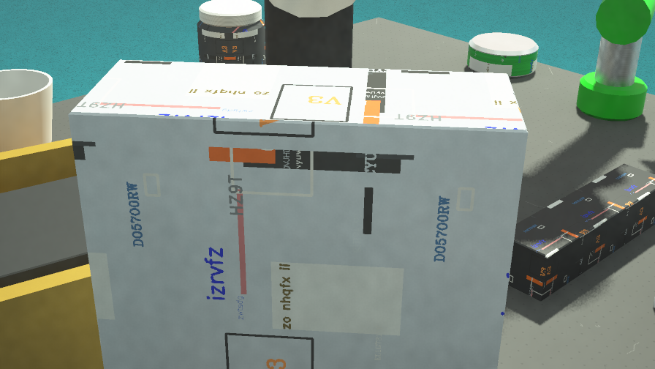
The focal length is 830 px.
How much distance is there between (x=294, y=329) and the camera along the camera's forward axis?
1.123 feet

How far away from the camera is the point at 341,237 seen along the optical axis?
12.63 inches

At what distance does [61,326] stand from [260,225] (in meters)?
0.214

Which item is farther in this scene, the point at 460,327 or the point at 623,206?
the point at 623,206

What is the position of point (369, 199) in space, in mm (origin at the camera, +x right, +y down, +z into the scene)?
(16, 6, 312)

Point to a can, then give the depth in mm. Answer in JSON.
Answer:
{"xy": [503, 54], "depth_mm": 991}

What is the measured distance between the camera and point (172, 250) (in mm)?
329

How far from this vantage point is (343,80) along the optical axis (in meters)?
0.340

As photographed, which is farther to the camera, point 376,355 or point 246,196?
point 376,355

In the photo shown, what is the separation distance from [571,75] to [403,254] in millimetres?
767

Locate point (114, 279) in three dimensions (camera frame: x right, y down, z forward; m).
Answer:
(-0.087, 0.039, 0.338)

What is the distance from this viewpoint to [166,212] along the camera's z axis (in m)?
0.322

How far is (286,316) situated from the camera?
340mm

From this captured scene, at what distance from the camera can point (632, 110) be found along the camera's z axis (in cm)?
88.5

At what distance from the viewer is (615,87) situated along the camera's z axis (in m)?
0.885

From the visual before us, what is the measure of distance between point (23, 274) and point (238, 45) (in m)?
0.489

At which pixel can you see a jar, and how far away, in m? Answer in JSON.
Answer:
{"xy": [231, 32], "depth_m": 0.912}

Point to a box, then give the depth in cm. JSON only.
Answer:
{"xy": [581, 230], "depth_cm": 60.5}

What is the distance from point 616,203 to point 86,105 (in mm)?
459

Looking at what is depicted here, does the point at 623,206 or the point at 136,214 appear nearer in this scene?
the point at 136,214
